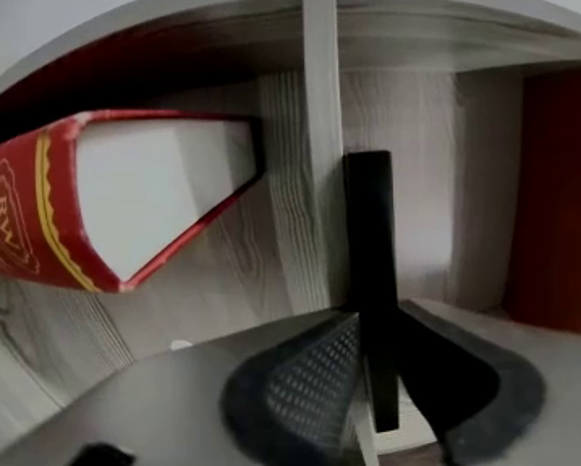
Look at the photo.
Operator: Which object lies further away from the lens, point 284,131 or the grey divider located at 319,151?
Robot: point 284,131
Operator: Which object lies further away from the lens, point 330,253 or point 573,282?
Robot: point 573,282
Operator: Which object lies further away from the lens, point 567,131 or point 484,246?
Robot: point 484,246
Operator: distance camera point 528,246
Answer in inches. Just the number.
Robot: 7.5
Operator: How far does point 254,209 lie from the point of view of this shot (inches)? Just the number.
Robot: 9.5
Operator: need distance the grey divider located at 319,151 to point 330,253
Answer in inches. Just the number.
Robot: 1.7
